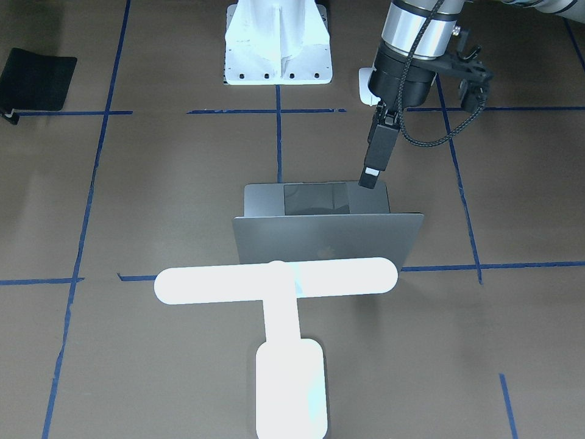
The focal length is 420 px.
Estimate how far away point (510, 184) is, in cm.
94.5
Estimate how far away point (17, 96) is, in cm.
97.2
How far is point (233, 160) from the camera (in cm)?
93.6
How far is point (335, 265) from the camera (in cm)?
48.6
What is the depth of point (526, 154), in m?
0.98
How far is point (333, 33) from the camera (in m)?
1.11
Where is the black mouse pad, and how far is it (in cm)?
(29, 80), 99.7 cm
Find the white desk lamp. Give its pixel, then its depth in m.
(290, 398), 0.424 m
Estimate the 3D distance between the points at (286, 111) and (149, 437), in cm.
72.2
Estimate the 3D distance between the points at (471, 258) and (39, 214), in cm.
89.6
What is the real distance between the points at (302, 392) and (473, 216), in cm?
63.1
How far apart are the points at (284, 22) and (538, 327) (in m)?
0.83
